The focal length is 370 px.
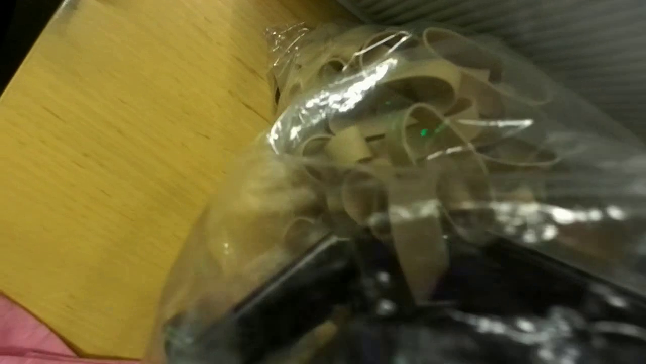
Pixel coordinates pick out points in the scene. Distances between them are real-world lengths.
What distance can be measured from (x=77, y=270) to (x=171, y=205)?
0.248 ft

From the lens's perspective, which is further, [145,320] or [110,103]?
[145,320]

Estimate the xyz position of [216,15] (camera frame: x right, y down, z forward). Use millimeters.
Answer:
(-64, -101, 224)

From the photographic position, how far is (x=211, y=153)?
0.802 ft

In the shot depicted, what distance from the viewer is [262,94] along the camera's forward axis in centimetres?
24.0

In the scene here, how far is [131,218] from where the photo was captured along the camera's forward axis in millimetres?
246

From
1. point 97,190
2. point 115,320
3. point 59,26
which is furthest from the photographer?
point 115,320

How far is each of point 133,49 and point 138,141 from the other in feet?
0.18

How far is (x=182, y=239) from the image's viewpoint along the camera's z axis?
10.04 inches

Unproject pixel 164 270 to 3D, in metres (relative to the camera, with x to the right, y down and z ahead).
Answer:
(-0.110, 0.061, 0.259)

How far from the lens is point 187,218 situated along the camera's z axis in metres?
0.25

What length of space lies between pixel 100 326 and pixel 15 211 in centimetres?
9.5

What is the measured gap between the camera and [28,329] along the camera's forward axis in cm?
24.7

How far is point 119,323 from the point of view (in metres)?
0.26

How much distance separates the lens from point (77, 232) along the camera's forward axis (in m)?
0.24

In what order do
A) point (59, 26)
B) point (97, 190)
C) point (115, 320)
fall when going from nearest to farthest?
1. point (59, 26)
2. point (97, 190)
3. point (115, 320)

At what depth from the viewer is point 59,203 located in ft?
0.77

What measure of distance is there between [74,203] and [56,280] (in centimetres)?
5.6

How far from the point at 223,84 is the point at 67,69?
8.8cm

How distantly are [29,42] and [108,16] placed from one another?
4.5 centimetres

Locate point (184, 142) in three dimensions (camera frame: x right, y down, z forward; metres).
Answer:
(-0.089, -0.026, 0.240)

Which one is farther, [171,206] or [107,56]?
[171,206]
